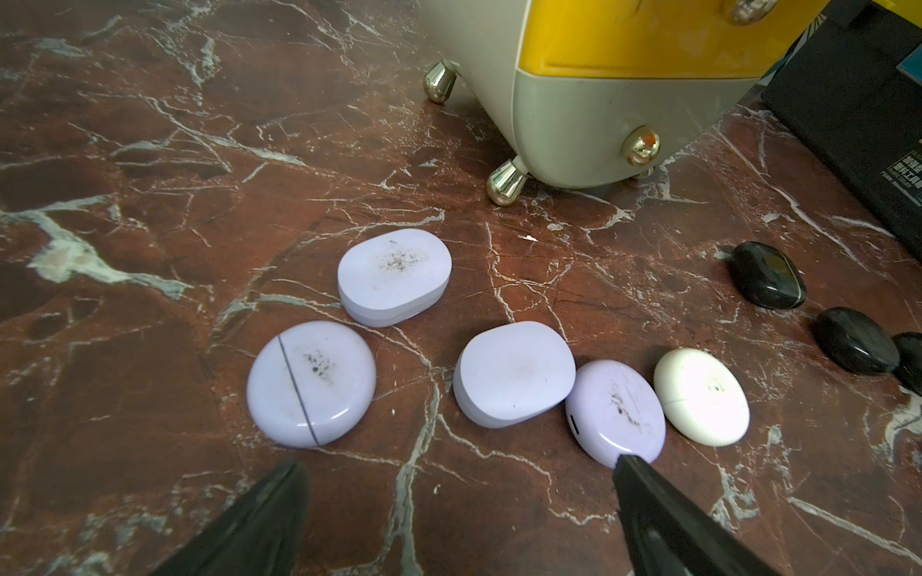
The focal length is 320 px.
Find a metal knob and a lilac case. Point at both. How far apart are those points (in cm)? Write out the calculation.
Metal knob: pixel (641, 145), depth: about 21.1 cm
Lilac case: pixel (616, 418), depth: about 15.2 cm
Difference across the image: about 15.2 cm
Depth difference = 21.1 - 15.2 = 5.9 cm
Distance = sqrt(difference across the image^2 + depth difference^2) = sqrt(15.2^2 + 5.9^2) = 16.3 cm
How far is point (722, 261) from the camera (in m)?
0.271
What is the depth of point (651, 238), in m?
0.265
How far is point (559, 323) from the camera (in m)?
0.200
